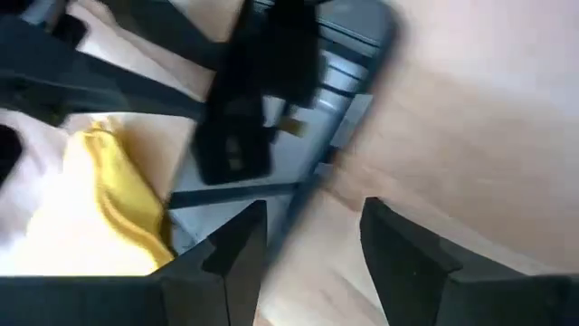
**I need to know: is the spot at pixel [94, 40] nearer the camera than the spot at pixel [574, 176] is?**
no

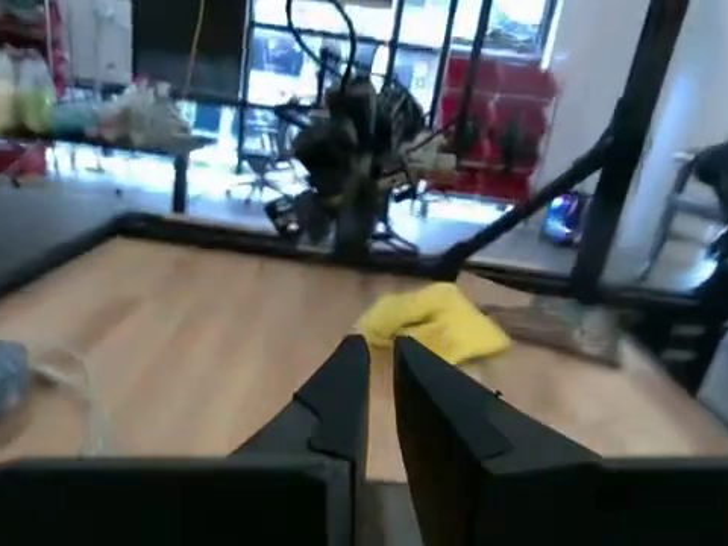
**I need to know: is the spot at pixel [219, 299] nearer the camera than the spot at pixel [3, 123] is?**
yes

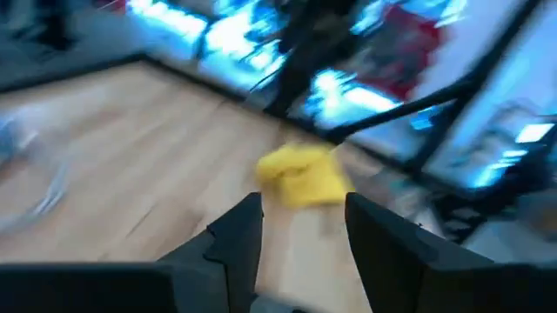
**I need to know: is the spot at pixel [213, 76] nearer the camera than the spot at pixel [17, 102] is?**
no

